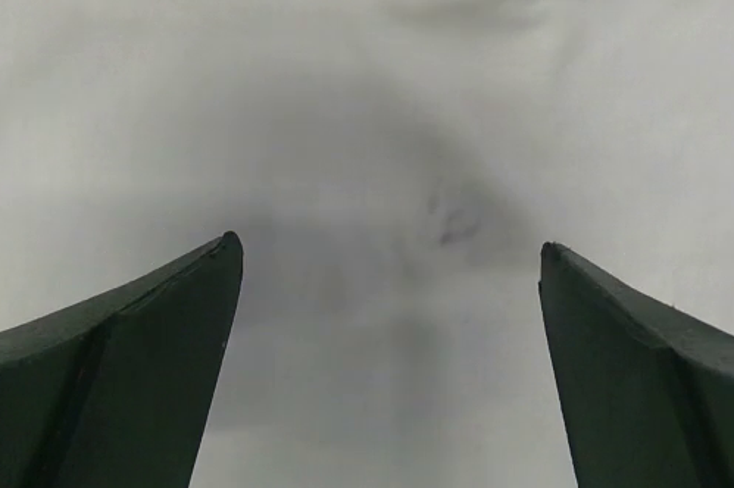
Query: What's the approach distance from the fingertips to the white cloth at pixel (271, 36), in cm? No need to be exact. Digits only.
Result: 7
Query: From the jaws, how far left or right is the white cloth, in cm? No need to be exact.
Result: 4 to the left
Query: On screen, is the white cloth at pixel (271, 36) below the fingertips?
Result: no
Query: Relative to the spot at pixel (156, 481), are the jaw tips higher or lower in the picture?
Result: higher
